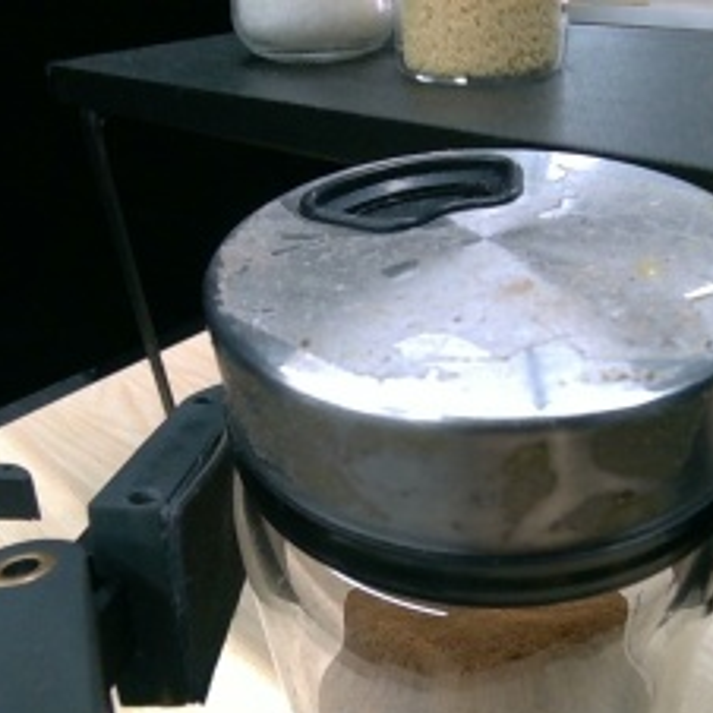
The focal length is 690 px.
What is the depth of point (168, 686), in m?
0.069
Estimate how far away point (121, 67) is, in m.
0.288
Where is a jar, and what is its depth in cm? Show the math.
Location: (468, 39)
Edges: (399, 42), (563, 42)
Apparent size = 563 − 399 = 164 px
Physical size ≈ 5.5 cm
Depth = focal length × physical size / apparent size = 690 × 5.5 / 164 = 23.1 cm
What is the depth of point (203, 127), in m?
0.250
